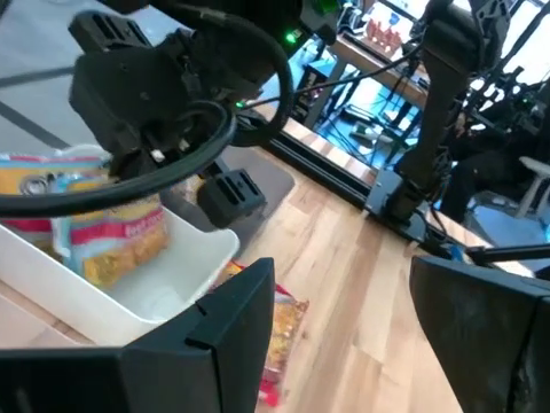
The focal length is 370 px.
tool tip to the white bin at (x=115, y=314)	24.1 cm
